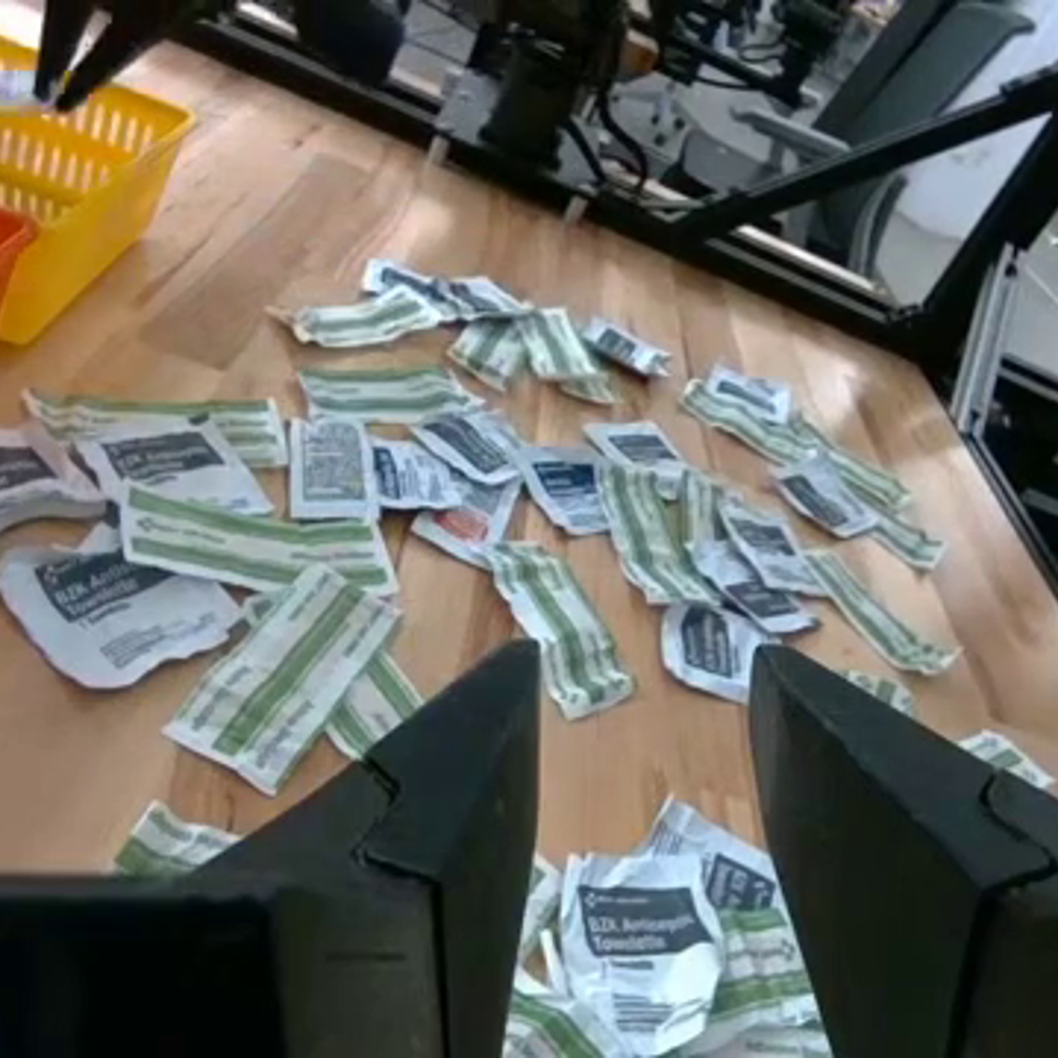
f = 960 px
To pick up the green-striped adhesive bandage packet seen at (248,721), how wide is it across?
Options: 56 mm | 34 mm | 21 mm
34 mm
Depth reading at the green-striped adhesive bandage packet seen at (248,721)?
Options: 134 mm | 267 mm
267 mm
